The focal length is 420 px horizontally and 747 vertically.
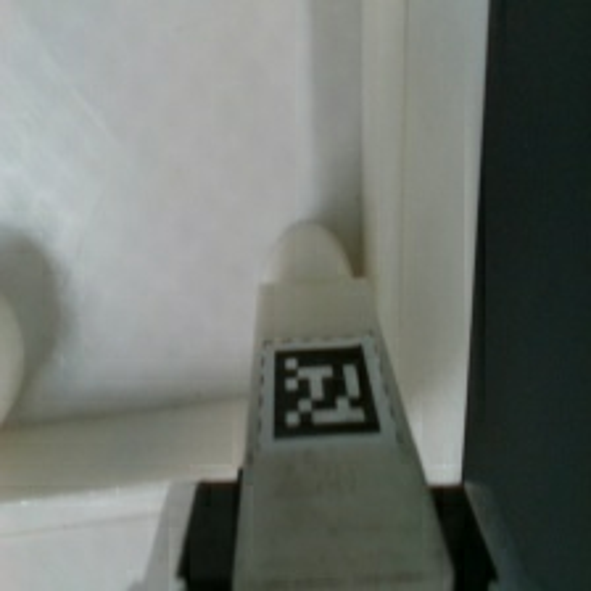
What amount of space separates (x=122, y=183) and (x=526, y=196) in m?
0.14

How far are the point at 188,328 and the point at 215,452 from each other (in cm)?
2.7

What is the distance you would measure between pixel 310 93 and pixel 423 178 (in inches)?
1.58

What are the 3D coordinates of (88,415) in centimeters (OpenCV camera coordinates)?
(-7.6, 2.5, 15.1)

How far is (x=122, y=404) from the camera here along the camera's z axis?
0.15 metres

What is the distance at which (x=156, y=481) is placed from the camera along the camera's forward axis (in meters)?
0.13

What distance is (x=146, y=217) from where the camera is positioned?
13.7 cm

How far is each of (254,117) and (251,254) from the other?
0.085ft

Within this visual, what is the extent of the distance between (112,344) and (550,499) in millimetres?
176

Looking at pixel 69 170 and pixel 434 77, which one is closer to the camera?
pixel 434 77

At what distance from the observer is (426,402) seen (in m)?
0.13

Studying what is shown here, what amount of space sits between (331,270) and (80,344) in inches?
3.47

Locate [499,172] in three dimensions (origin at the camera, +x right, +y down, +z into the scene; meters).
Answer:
(0.069, -0.023, 0.143)

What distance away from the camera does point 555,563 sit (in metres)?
0.18

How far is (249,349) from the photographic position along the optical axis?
149 mm

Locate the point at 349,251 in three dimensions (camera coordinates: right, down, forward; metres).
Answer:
(0.017, -0.008, 0.143)

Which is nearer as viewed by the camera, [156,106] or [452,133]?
[452,133]

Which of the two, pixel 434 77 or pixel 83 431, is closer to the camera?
pixel 434 77

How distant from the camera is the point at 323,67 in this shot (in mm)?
130

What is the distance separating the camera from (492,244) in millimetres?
149

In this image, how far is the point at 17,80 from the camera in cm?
12.6
